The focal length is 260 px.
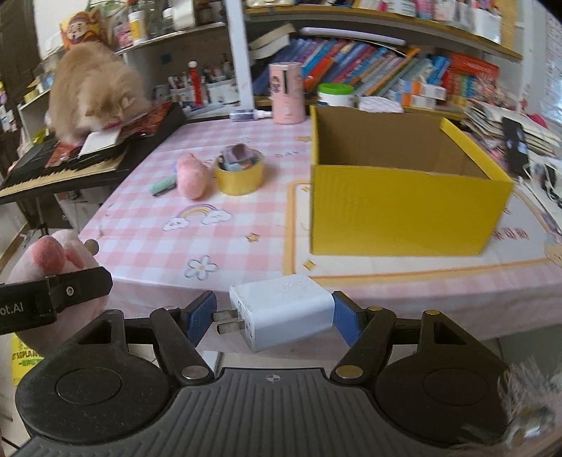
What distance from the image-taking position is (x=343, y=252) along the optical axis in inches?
11.94

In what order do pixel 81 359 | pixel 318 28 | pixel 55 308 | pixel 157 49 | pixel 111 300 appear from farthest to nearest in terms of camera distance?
pixel 157 49 > pixel 318 28 > pixel 111 300 > pixel 55 308 > pixel 81 359

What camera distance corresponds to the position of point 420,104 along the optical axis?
0.647 m

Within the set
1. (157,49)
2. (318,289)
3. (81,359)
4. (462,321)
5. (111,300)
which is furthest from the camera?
(157,49)

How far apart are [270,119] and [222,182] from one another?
378 millimetres

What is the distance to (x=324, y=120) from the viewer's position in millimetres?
400

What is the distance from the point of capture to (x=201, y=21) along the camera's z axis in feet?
1.970

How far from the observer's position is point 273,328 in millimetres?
118

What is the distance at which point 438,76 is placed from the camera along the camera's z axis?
612mm

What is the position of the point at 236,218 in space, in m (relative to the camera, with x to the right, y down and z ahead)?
(-0.049, -0.022, 0.377)

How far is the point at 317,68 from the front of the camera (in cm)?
67.6

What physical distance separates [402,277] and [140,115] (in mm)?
759

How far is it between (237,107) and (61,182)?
627mm

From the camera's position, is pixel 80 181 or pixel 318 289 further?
pixel 80 181

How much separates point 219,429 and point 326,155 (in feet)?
1.483

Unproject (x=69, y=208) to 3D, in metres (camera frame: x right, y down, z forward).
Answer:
(-1.149, -0.144, 1.181)

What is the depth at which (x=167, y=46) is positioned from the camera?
0.821 meters

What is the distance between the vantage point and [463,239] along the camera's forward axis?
263mm

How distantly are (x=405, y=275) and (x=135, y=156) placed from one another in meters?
0.624

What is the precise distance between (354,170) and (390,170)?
3.5cm

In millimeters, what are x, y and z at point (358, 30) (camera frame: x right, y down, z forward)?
(273, -630, 603)

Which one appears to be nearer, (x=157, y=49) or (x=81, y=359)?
(x=81, y=359)
